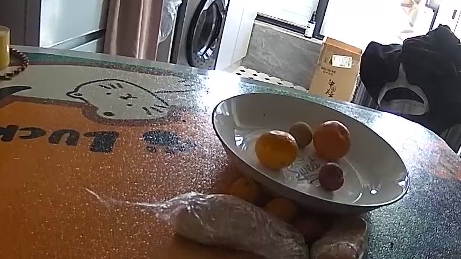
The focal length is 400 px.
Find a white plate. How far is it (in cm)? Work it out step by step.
Position in the image: (374, 169)
Endpoints: (212, 112), (404, 194)
Size in the image = √((404 − 212)² + (194 − 112)²) = 209 px
Real size ≈ 19.8 cm
Depth = focal length × real size / size in the image = 400 × 19.8 / 209 = 37.9 cm
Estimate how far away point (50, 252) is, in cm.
25.3
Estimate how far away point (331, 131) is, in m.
0.403
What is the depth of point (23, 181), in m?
0.308
